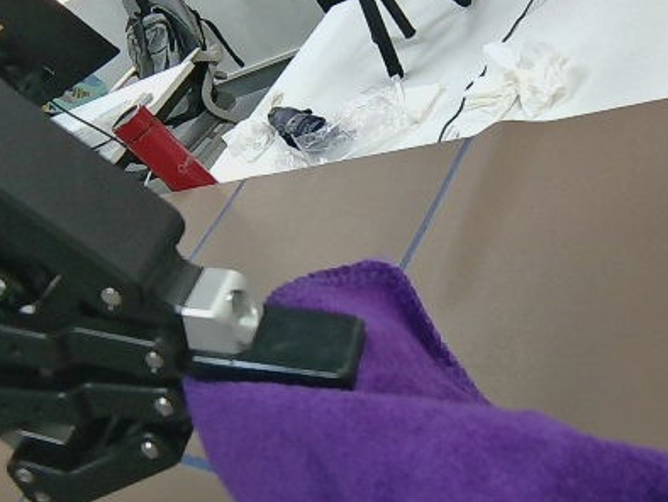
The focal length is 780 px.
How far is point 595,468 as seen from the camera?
14.1cm

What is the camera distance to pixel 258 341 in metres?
0.178

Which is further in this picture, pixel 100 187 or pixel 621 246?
pixel 621 246

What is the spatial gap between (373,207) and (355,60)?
0.673 m

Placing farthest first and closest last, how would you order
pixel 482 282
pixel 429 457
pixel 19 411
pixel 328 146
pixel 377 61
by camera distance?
pixel 377 61 → pixel 328 146 → pixel 482 282 → pixel 19 411 → pixel 429 457

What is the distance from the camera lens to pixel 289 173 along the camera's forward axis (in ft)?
3.386

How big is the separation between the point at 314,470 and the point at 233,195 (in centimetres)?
96.3

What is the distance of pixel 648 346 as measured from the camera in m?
0.501

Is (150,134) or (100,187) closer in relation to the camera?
(100,187)

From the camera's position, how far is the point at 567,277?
1.934 feet

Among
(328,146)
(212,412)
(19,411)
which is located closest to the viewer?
(212,412)

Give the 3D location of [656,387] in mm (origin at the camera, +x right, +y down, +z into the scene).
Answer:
(201, 85, 478)

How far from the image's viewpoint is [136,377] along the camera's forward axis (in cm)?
18.5

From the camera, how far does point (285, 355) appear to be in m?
0.174

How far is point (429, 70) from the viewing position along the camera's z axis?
4.003 feet

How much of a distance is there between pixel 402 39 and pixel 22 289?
4.119 ft

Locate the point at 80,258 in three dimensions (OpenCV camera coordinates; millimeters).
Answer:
(-54, 2, 171)

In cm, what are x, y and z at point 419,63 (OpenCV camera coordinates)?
(13.9, -30.4, 126.1)

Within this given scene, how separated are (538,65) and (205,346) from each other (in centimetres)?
90.1

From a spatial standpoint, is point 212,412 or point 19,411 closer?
point 212,412

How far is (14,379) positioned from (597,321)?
17.07 inches

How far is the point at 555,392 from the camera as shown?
20.68 inches

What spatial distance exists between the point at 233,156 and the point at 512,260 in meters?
0.905
